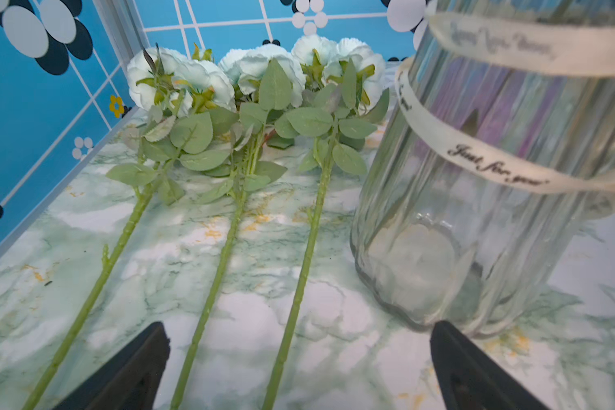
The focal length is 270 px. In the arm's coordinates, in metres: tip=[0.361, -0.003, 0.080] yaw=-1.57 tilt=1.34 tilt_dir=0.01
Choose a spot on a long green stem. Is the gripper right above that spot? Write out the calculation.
Long green stem: at (282, 356)
Spot straight below the gripper: (298, 399)
Gap right in the picture ≈ -0.009 m
Gap up in the picture ≈ 0.019 m
Picture right, in the arm's axes = (cos(yaw), sin(yaw)) = (cos(-1.57), sin(-1.57)) = (0.001, -1.000)
Picture up, in the arm's axes = (-sin(yaw), cos(yaw)) = (1.000, 0.001)
Move = gap right · picture right + gap up · picture up = -0.009 · (0.001, -1.000) + 0.019 · (1.000, 0.001) = (0.019, 0.009) m
Target = tip + move = (0.361, -0.003) + (0.019, 0.009) = (0.380, 0.006) m
Length of the move = √(0.019² + 0.009²) = 0.021 m
Lined up (within 0.02 m)? 0.021 ≥ 0.02, so no
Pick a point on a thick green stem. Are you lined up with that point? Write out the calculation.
Thick green stem: at (149, 190)
Spot straight below the gripper: (298, 399)
Gap right in the picture ≈ -0.123 m
Gap up in the picture ≈ 0.130 m
Picture right, in the arm's axes = (cos(yaw), sin(yaw)) = (cos(-1.57), sin(-1.57)) = (0.001, -1.000)
Picture up, in the arm's axes = (-sin(yaw), cos(yaw)) = (1.000, 0.001)
Move = gap right · picture right + gap up · picture up = -0.123 · (0.001, -1.000) + 0.130 · (1.000, 0.001) = (0.130, 0.123) m
Target = tip + move = (0.361, -0.003) + (0.130, 0.123) = (0.491, 0.120) m
Length of the move = √(0.130² + 0.123²) = 0.179 m
Lined up (within 0.02 m)? 0.179 ≥ 0.02, so no
